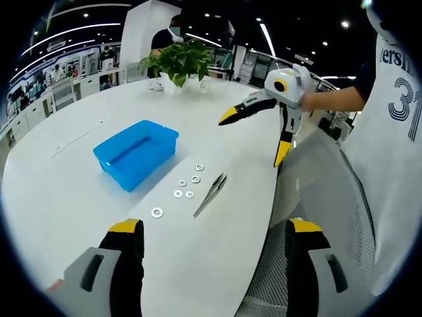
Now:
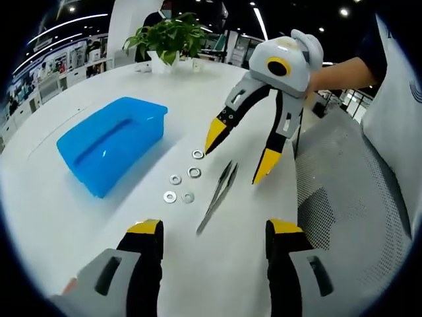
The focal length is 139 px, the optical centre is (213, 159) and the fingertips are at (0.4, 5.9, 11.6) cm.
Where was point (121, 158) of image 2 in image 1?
[144, 166]
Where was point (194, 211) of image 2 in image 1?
[193, 203]
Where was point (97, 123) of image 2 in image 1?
[124, 138]
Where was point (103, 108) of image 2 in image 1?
[128, 128]
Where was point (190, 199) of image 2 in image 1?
[191, 196]
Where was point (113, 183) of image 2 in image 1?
[139, 183]
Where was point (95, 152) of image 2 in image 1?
[124, 159]
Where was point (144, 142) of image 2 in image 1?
[161, 157]
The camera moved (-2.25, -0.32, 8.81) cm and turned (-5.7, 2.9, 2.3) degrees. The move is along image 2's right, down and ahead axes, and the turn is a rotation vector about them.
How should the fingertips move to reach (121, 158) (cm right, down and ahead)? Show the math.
In image 1: (144, 166)
Lens distortion: too large to triangulate
Depth by eye ≈ 14.9 cm
Right of the camera ≈ -11.6 cm
Down from the camera ≈ -0.1 cm
Offset = (right, down, depth) − fingertips = (-11.6, -0.1, 14.9) − (0.4, 5.9, 11.6) = (-12.0, -6.0, 3.3) cm
Would closing now pinch that exact spot? no
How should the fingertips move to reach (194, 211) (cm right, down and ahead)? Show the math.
In image 1: (193, 203)
Lens distortion: too large to triangulate
Depth by eye ≈ 15.3 cm
Right of the camera ≈ -2.2 cm
Down from the camera ≈ 6.0 cm
Offset = (right, down, depth) − fingertips = (-2.2, 6.0, 15.3) − (0.4, 5.9, 11.6) = (-2.6, 0.1, 3.7) cm
Would closing now pinch that exact spot? no
